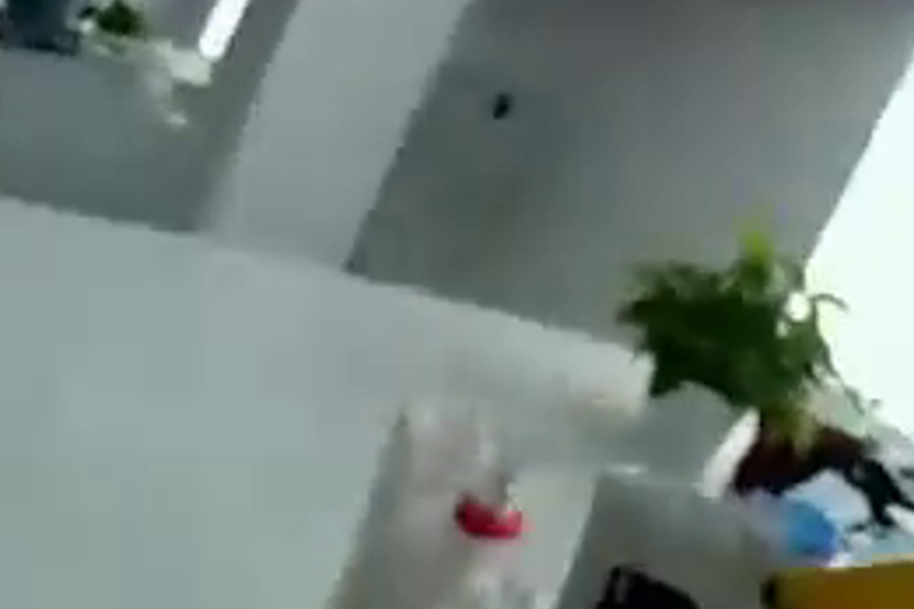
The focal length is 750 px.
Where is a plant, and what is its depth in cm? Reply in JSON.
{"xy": [733, 327], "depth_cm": 104.7}
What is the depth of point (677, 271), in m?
1.11
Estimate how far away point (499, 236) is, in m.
3.21
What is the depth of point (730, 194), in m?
2.62
